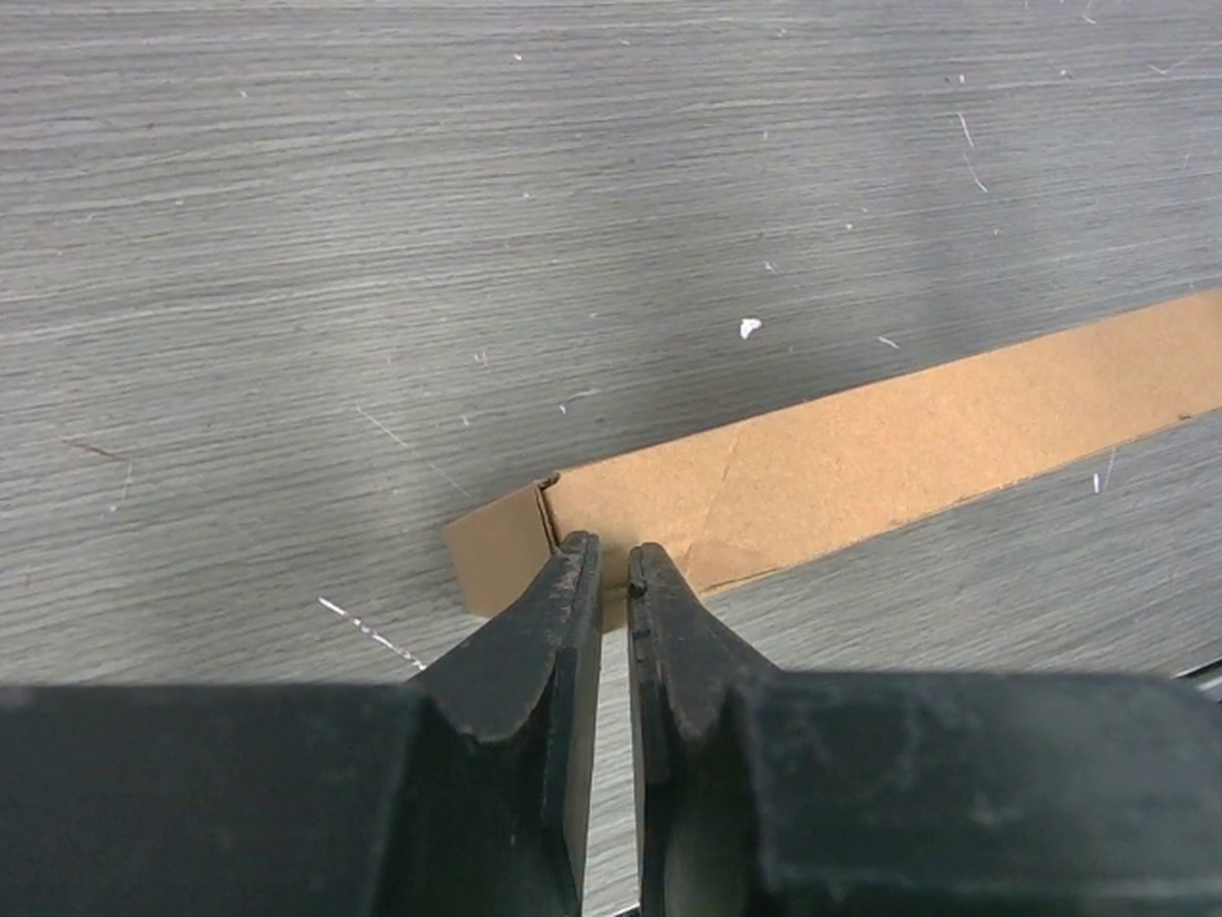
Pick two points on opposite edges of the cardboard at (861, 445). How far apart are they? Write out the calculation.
Real size ~ 3.0 cm
Opposite edges: (847, 393), (885, 531)
Apparent size = sqrt((885 - 847)**2 + (531 - 393)**2) = 143 px
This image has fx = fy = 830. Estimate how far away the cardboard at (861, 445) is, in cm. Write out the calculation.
Depth = focal length * real size / apparent size = 830 * 3.0 / 143 = 17.4 cm
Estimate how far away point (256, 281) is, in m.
0.26
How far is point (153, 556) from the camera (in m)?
0.24
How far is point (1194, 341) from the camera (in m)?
0.21
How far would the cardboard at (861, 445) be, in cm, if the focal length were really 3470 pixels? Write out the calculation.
Depth = focal length * real size / apparent size = 3470 * 3.0 / 143 = 72.8 cm
